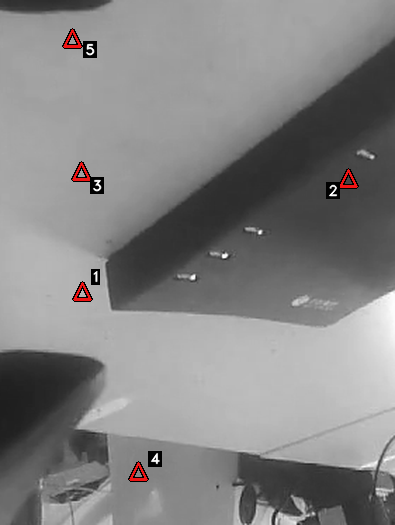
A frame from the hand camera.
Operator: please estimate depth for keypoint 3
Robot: Around 22.8 centimeters.
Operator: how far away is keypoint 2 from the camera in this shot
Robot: Around 23.0 centimeters.
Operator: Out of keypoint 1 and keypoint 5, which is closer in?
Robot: Keypoint 5.
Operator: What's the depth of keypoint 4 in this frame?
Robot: Around 136.9 centimeters.
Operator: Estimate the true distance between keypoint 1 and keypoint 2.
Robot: Around 13.4 centimeters.
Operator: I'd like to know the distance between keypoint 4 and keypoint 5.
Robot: Around 127.7 centimeters.
